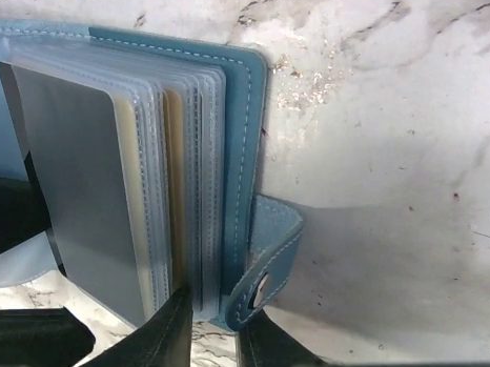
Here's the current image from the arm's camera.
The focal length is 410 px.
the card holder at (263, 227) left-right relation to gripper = right
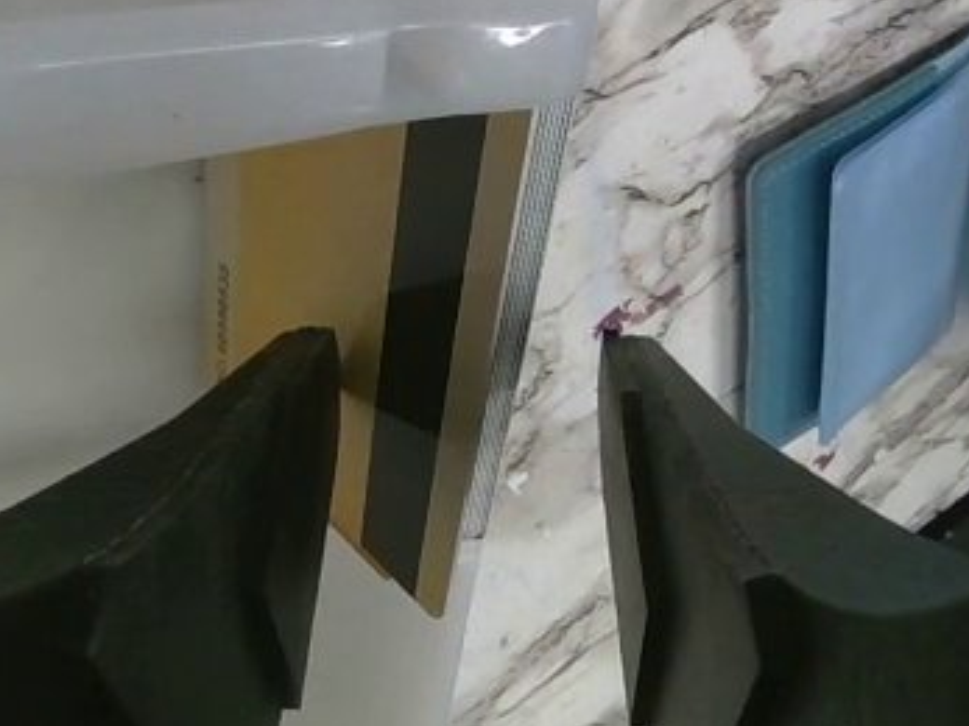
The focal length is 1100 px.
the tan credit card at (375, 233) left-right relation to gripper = left
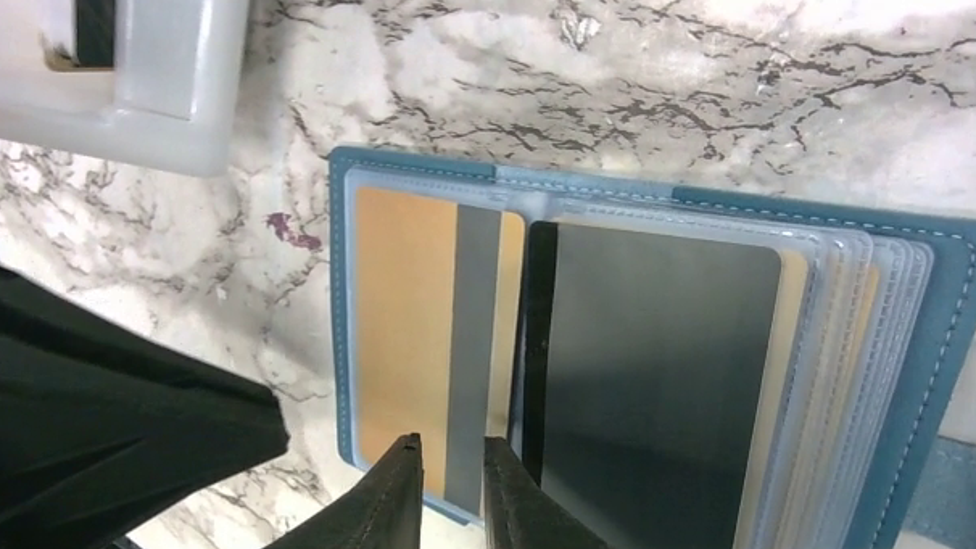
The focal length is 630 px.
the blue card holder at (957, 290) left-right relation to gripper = right
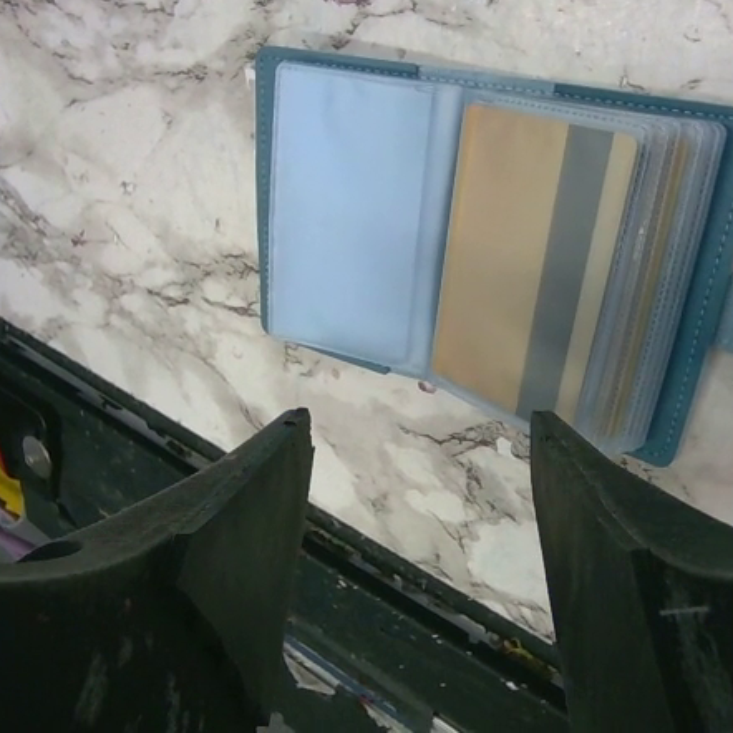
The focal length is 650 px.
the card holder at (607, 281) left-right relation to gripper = right
